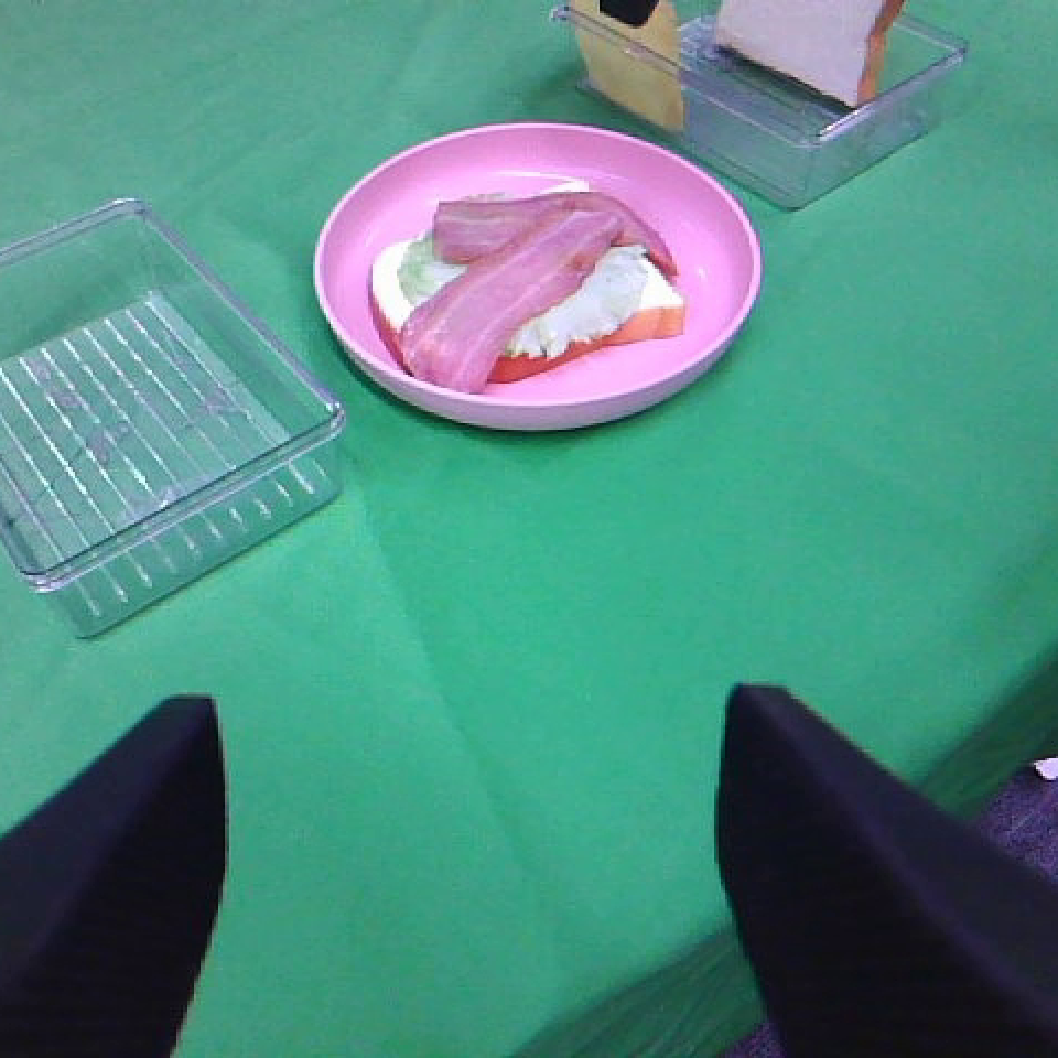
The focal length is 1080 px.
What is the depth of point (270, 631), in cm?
42.0
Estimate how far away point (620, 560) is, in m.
0.436
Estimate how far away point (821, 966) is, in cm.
9.4
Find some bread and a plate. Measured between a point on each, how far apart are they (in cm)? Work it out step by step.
Bread: pixel (818, 42), depth ≈ 63.0 cm
Plate: pixel (609, 384), depth ≈ 49.2 cm
Gap in the image plane ≈ 24.9 cm
Depth gap = 63.0 - 49.2 = 13.8 cm
Distance = sqrt(gap in the image plane^2 + depth gap^2) = sqrt(24.9^2 + 13.8^2) = 28.5 cm
